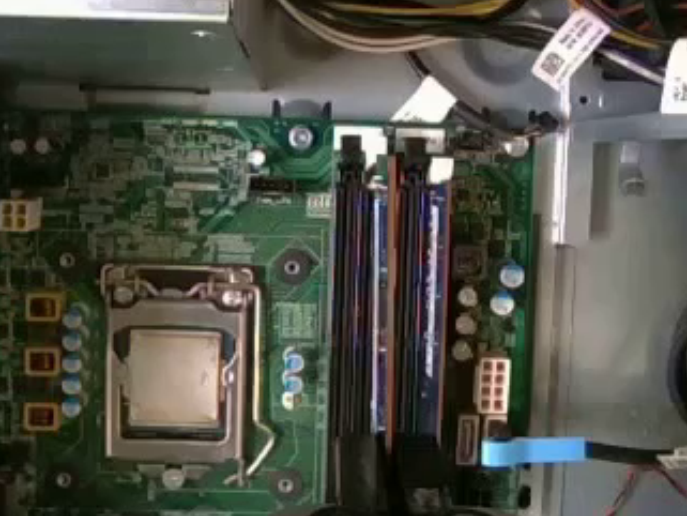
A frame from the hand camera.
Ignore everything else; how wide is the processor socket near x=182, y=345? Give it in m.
About 0.049 meters.
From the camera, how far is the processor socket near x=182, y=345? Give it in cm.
About 27.9 centimeters.
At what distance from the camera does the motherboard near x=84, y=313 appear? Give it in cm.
About 28.2 centimeters.
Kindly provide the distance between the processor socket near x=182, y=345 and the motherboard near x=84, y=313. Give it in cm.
About 3.5 centimeters.
